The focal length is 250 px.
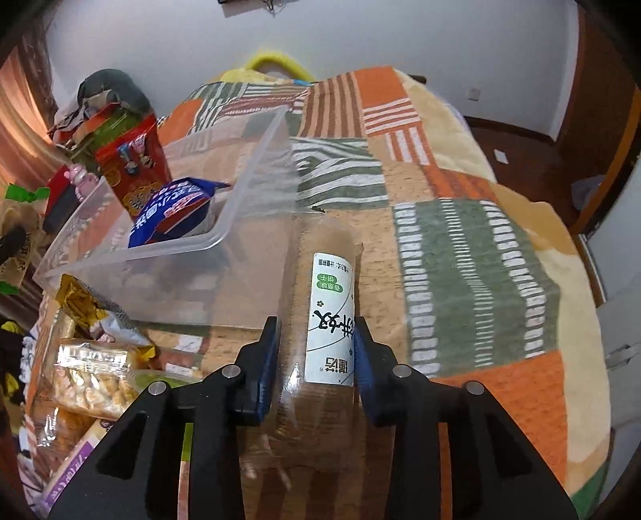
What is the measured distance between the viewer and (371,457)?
0.087 metres

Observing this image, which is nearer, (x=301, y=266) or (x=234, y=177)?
(x=301, y=266)

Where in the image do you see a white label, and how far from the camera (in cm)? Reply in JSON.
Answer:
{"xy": [329, 320], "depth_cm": 10.8}

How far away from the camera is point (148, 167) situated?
177mm

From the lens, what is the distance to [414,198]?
166mm

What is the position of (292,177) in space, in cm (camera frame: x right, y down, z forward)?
(-1.6, -6.8, 18.0)

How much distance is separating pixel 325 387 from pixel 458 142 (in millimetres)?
399

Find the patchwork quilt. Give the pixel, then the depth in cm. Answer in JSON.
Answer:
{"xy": [461, 248], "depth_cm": 13.3}

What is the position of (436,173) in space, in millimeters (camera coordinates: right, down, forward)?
(105, -79, 182)

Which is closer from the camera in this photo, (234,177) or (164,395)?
(164,395)

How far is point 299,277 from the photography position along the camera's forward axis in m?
0.123

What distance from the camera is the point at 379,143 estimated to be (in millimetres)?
361

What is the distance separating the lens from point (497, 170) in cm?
100.5

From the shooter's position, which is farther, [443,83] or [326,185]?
[443,83]

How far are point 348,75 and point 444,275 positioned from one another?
0.584 m

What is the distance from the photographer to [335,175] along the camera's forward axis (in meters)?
0.201

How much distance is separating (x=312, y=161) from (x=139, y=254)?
20.0 cm

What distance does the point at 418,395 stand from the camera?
6.4 cm

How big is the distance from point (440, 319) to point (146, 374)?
0.521 ft
